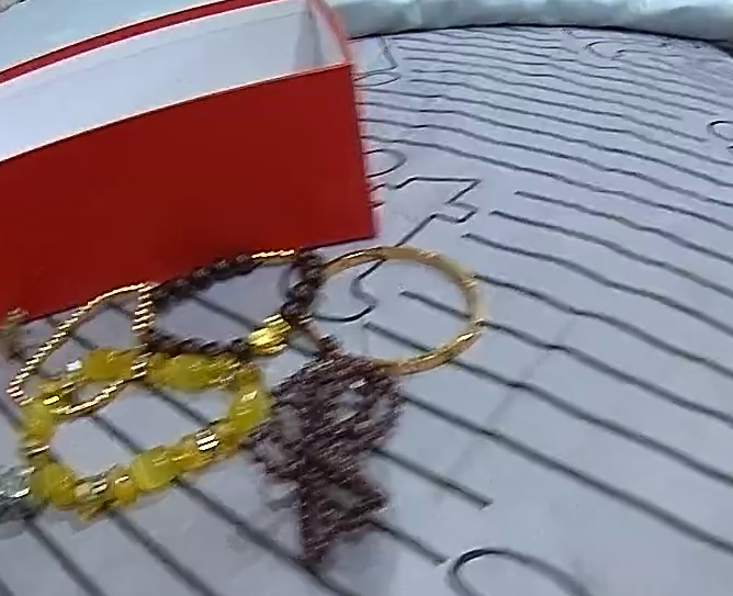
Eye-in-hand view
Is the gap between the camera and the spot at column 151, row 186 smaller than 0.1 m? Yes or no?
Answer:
no
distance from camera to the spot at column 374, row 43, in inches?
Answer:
18.1 in or so.
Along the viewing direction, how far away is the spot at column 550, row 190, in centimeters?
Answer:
Close to 26.2 cm.
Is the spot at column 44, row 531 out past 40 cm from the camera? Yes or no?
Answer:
no
